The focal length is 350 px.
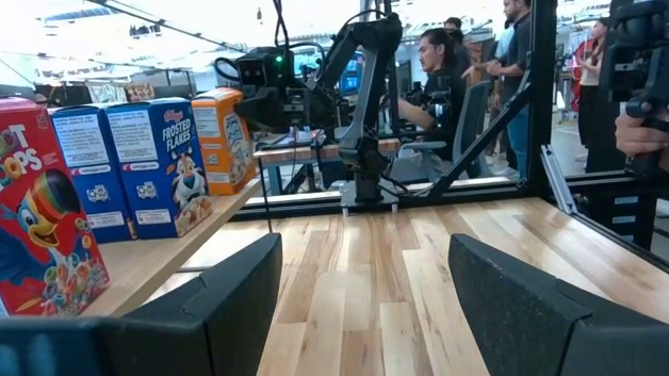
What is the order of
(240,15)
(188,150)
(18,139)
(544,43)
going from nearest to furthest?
(18,139) → (188,150) → (544,43) → (240,15)

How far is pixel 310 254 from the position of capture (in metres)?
0.594

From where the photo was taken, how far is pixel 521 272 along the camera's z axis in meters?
0.077

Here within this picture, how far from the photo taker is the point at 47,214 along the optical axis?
0.196m

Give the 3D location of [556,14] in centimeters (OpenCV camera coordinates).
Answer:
(41.0, -32.0, 62.7)

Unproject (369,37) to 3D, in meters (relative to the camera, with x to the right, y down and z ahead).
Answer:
(0.070, -0.302, 0.693)

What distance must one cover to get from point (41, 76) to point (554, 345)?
5.213 m

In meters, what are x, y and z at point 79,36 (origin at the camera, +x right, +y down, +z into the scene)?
(-2.877, -1.706, 3.899)

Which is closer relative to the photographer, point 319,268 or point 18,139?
point 18,139

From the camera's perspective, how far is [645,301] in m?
0.376

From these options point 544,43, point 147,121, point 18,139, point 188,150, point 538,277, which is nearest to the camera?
point 538,277

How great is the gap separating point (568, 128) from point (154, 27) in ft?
15.958

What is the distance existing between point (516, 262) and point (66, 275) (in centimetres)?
23.9

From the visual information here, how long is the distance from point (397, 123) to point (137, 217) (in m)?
1.772

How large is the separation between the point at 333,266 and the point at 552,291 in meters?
0.488

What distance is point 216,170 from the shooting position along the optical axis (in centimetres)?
43.1

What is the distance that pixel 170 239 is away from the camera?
317 mm

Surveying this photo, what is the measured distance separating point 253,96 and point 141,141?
0.253m

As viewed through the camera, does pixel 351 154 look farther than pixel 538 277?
Yes

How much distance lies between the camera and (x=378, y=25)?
2.260 feet

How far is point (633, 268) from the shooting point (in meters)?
0.439

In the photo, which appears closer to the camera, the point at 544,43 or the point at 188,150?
the point at 188,150

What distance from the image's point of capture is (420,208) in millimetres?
753
